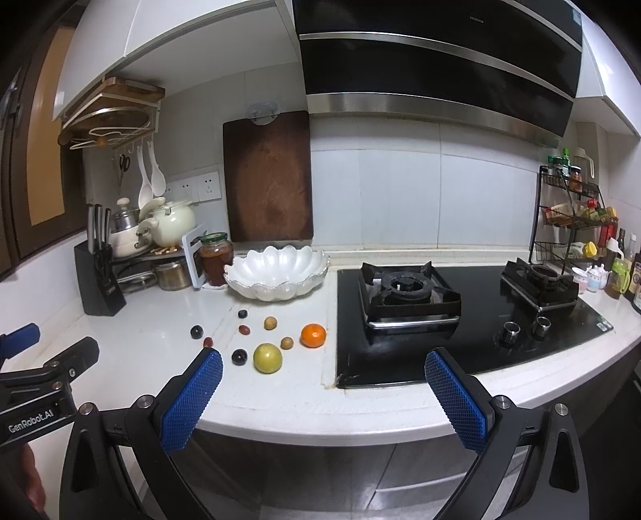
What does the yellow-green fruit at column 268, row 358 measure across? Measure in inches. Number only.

1.8

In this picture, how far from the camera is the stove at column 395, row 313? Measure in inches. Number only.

18.0

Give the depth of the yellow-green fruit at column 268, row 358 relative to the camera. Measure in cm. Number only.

36.1

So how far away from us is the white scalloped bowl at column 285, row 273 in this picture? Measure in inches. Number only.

28.6

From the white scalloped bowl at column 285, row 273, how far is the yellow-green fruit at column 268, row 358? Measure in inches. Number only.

15.3

